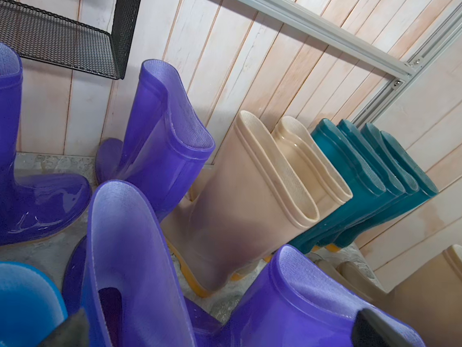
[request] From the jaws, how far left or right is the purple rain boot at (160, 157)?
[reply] Left: 0.066 m
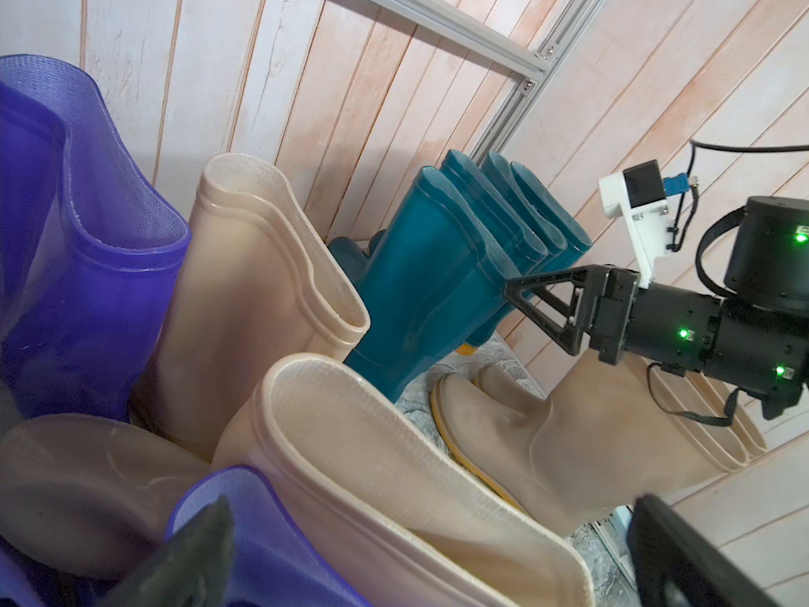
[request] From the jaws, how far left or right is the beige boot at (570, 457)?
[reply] Right: 0.156 m
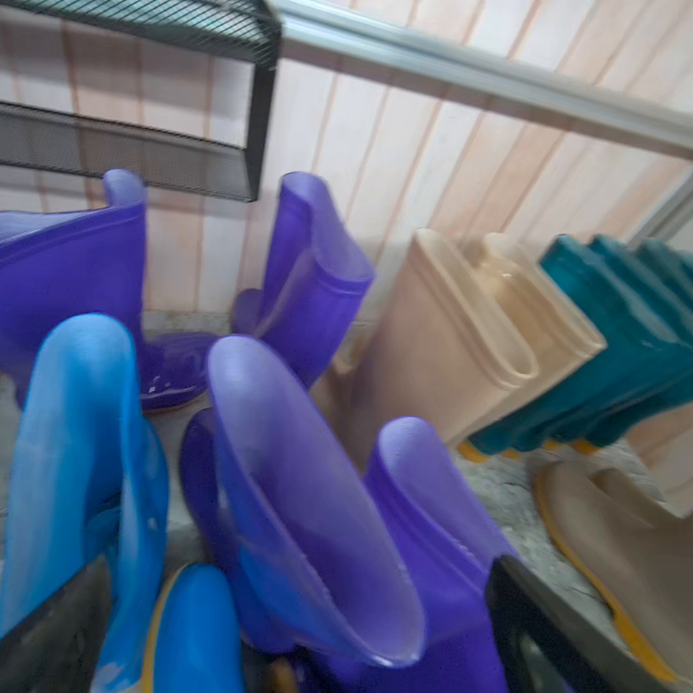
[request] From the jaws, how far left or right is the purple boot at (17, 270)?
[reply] Left: 0.186 m
